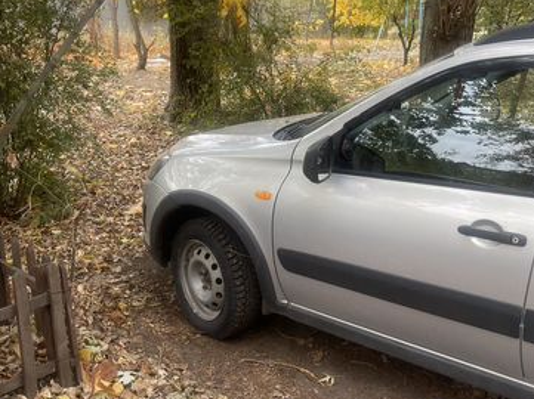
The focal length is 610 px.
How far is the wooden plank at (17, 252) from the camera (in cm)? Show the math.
Edge pixels: (15, 237), (17, 267)
Physical size ≈ 15.7 cm
Size in pixels = sqrt((17 - 15)^2 + (267 - 237)^2) = 30 px
Distance = focal length * physical size / size in pixels = 610 * 15.7 / 30 = 319.2 cm
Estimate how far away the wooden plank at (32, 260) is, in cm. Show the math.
Edge pixels: (30, 243), (32, 276)
Physical size ≈ 15.8 cm
Size in pixels = sqrt((32 - 30)^2 + (276 - 243)^2) = 33 px
Distance = focal length * physical size / size in pixels = 610 * 15.8 / 33 = 292.1 cm
